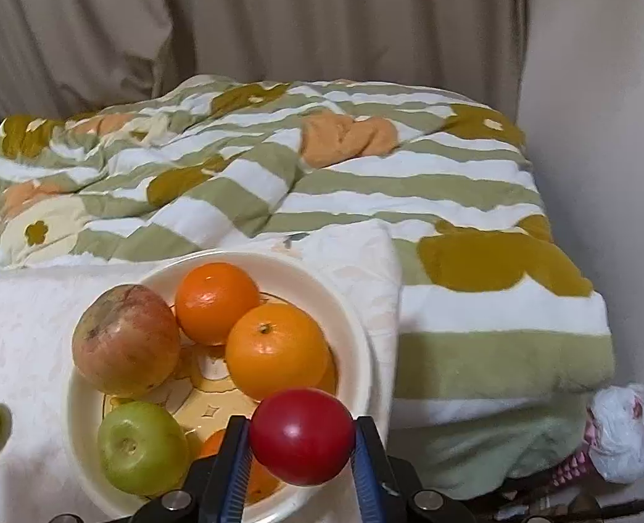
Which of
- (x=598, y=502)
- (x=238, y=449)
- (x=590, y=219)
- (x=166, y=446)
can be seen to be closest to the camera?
(x=238, y=449)

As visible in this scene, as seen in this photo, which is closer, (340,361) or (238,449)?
(238,449)

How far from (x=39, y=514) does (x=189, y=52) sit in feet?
4.60

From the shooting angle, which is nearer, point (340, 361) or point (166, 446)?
point (166, 446)

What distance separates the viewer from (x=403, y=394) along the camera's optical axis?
391mm

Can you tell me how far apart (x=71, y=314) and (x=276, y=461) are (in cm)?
29.2

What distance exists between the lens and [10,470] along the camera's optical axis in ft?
0.60

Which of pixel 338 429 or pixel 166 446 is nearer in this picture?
pixel 338 429

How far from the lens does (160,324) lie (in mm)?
201

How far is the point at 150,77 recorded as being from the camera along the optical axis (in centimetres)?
118.8

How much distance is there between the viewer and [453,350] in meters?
0.38

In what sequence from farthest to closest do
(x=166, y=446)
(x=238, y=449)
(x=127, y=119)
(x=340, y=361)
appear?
(x=127, y=119) → (x=340, y=361) → (x=166, y=446) → (x=238, y=449)

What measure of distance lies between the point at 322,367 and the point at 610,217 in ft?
2.34

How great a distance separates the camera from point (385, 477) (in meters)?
0.08

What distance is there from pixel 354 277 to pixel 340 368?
0.08 m

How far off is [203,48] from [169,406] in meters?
1.32

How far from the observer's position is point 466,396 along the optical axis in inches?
14.62

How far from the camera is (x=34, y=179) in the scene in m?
0.84

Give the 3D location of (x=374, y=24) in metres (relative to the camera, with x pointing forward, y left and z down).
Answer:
(1.078, -0.181, -0.800)

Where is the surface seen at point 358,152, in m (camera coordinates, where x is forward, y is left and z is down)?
(0.782, -0.079, -0.234)

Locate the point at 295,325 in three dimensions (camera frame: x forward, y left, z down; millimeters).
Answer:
(200, 14, 34)

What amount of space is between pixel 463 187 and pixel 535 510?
68.4 centimetres

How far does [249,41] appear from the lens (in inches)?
46.38
